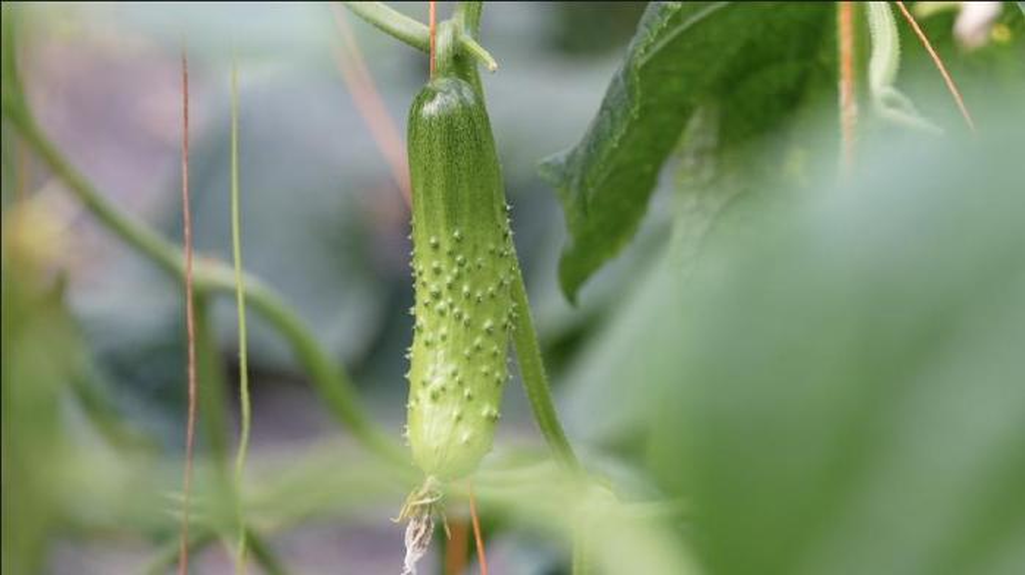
Is the breadth of the hanging cucumber at pixel 453,292 smaller than 0.04 meters? Write 1 for yes and 0 for no.
1
What is the maximum extent of the hanging cucumber at pixel 453,292?
The estimate for the length of the hanging cucumber at pixel 453,292 is 0.12 meters.
